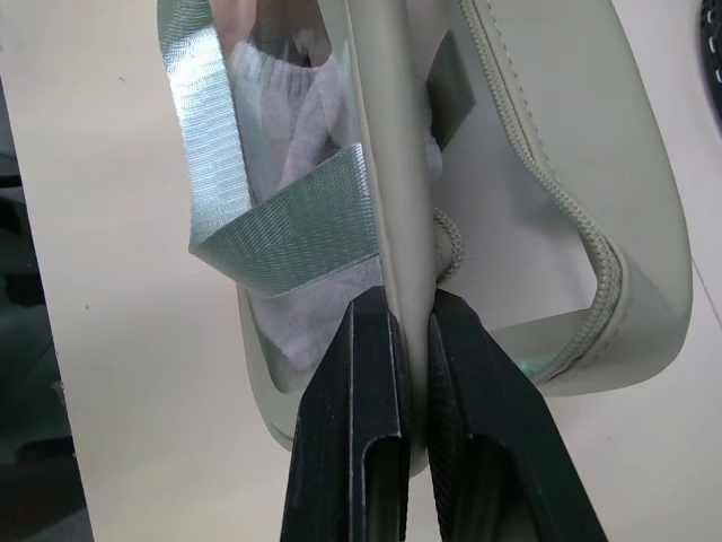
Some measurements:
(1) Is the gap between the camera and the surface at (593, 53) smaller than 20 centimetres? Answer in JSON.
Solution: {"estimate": true}
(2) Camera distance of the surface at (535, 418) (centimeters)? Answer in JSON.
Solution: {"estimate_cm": 6.1}
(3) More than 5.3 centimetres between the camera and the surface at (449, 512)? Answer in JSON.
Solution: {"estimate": true}
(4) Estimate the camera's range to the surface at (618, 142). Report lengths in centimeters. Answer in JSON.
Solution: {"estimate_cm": 10.1}
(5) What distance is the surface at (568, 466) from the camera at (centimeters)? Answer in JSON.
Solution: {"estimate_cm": 5.7}
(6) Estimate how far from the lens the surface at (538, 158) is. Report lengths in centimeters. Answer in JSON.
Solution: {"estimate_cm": 9.2}
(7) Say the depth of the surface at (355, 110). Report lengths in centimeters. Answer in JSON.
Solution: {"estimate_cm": 8.3}
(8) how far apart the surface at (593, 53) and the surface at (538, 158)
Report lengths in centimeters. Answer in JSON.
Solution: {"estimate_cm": 3.5}
